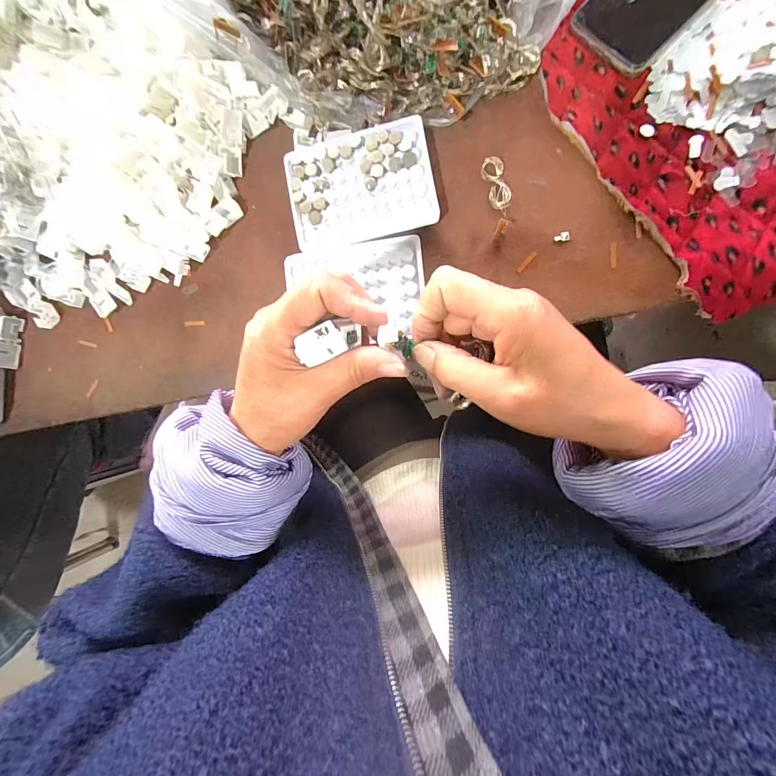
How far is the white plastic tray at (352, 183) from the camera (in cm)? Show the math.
Edges: (289, 200), (432, 171)
Real span ≈ 13.3 cm
Apparent span = √((432 - 289)² + (200 - 171)²) = 146 px
Focal length ≈ 360 px
Depth = focal length × real span / apparent span = 360 × 13.3 / 146 = 32.8 cm
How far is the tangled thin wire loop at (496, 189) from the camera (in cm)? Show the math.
Edges: (489, 156), (504, 215)
Real span ≈ 5.5 cm
Apparent span = √((504 - 489)² + (215 - 156)²) = 61 px
Depth = focal length × real span / apparent span = 360 × 5.5 / 61 = 32.5 cm
